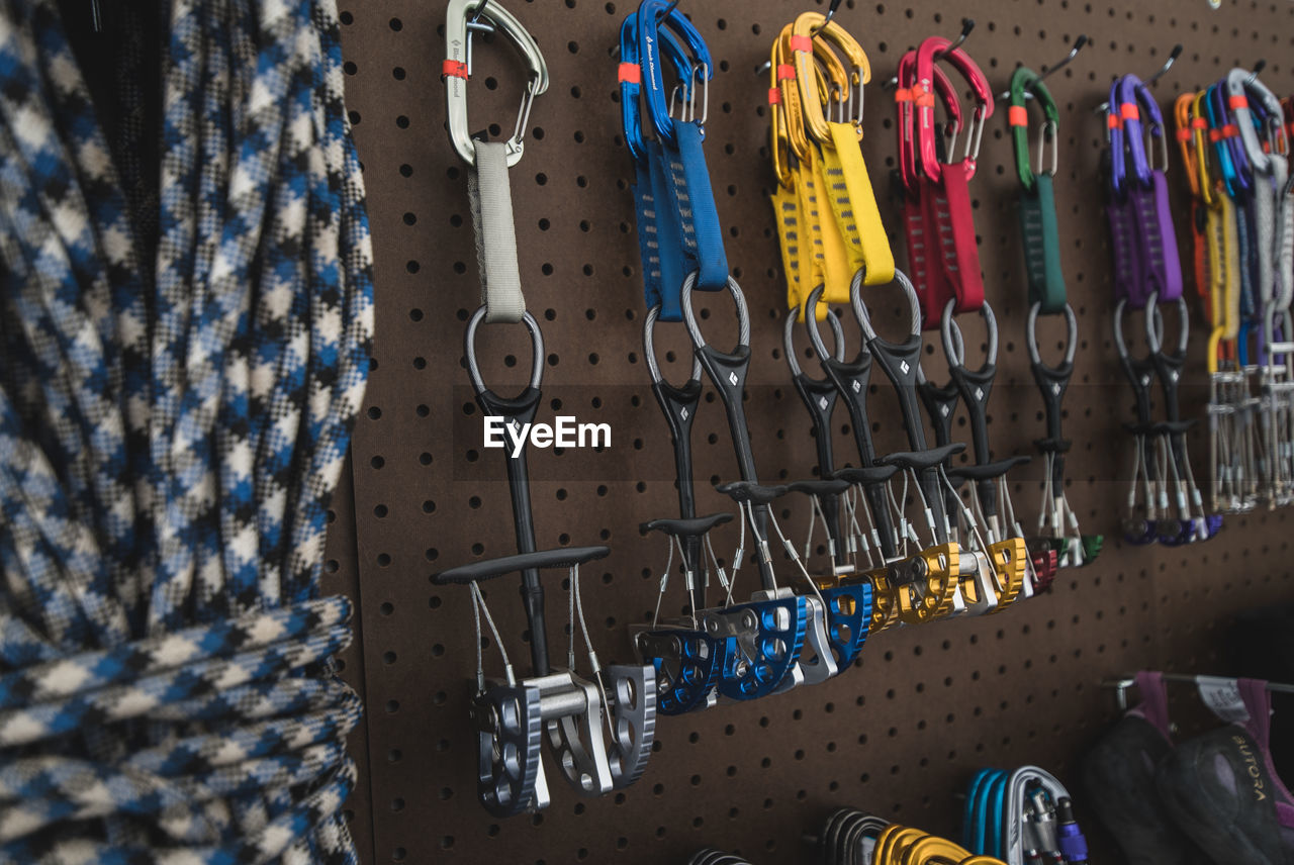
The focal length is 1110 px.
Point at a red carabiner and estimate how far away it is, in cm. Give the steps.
Pixel: (928, 111)
Edges: (938, 181), (947, 39)
Span in the image = √((947 - 938)² + (181 - 39)²) = 142 px
Actual span ≈ 9.5 cm
Distance = focal length · actual span / span in the image = 1110 · 9.5 / 142 = 74.3 cm
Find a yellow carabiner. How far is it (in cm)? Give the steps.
Pixel: (777, 121)
Edges: (774, 40), (783, 188)
Span in the image = √((783 - 774)² + (188 - 40)²) = 148 px
Actual span ≈ 9.2 cm
Distance = focal length · actual span / span in the image = 1110 · 9.2 / 148 = 69.0 cm
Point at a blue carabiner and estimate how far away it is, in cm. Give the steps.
Pixel: (636, 79)
Edges: (633, 157), (671, 12)
Span in the image = √((671 - 633)² + (157 - 12)²) = 150 px
Actual span ≈ 8.8 cm
Distance = focal length · actual span / span in the image = 1110 · 8.8 / 150 = 65.1 cm
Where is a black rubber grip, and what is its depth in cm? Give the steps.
Pixel: (519, 564)
Edges: (431, 578), (610, 550)
Span in the image = √((610 - 431)² + (578 - 550)²) = 181 px
Actual span ≈ 9.0 cm
Distance = focal length · actual span / span in the image = 1110 · 9.0 / 181 = 55.2 cm
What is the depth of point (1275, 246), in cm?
87.9
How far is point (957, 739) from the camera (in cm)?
79.2
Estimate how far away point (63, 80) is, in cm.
41.9
